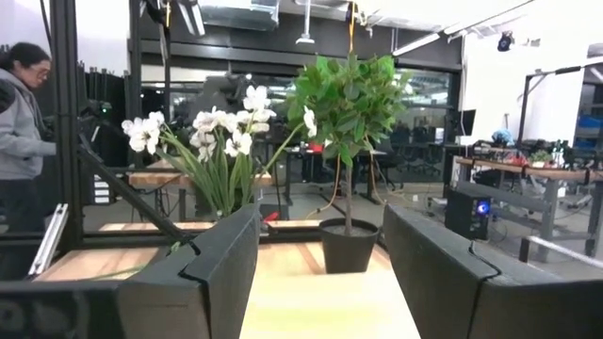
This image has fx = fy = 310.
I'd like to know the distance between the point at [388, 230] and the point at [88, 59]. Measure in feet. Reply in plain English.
Around 14.4 feet, point to point.
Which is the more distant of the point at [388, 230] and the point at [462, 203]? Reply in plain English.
The point at [462, 203] is further.
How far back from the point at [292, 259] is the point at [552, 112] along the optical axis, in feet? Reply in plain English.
9.8 feet more distance.
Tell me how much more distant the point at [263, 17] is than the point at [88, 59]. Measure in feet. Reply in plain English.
Estimated 2.6 feet.
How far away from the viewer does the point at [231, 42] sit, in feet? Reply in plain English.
It's roughly 15.3 feet from the lens.
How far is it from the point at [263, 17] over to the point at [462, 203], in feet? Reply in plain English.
They're about 11.7 feet apart.
